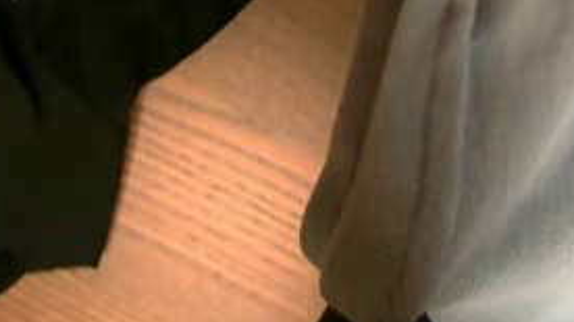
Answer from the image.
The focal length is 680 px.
[request] How far from the camera would you say the point at <308, 165> is? Roughly is fine.
[reply] 12 inches.
[request] What distance is the point at <321, 82> from the camera at? Roughly is fine.
[reply] Around 11 inches.
[request] What's the camera's distance to the point at <229, 131>? Roughly is fine.
[reply] It's 12 inches away.
[request] Does the gap between the lens and the point at <300, 104> exceed 18 inches?
[reply] No
[request] From the camera, how far is the point at <267, 9>? Roughly is fine.
[reply] That's 11 inches.
[request] What's the range from the camera to the point at <11, 79>? Roughly is fine.
[reply] About 11 inches from the camera.
